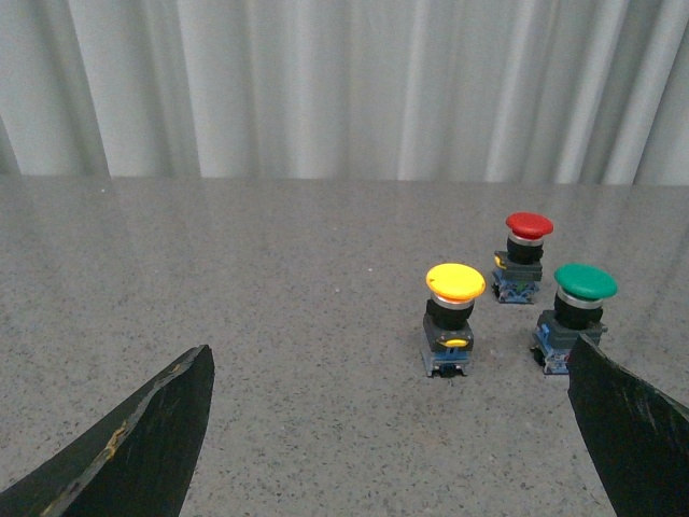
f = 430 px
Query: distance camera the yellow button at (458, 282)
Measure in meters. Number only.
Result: 0.277
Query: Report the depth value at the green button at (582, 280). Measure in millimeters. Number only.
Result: 281
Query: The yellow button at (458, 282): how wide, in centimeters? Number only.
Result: 3.8
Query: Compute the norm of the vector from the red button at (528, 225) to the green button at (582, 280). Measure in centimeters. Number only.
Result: 8.3
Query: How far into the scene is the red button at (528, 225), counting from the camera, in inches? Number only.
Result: 13.9
